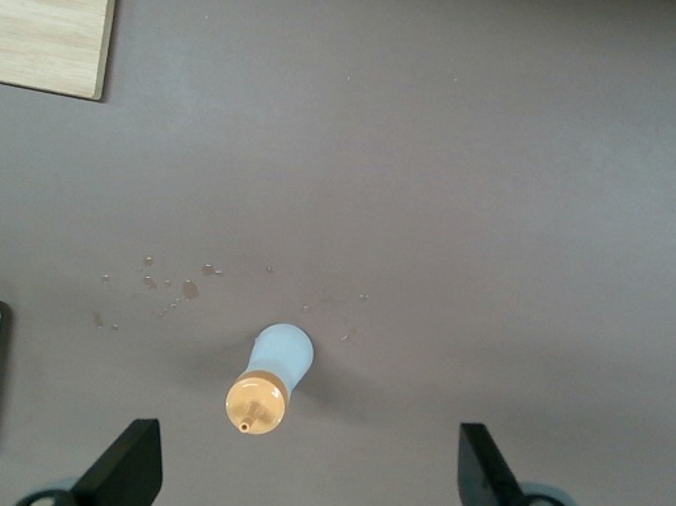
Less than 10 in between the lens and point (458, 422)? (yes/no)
no
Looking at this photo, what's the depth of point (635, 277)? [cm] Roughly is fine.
57 cm
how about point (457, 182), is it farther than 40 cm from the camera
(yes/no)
yes
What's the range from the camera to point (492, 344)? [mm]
593 mm
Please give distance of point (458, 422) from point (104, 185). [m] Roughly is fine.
0.51 m
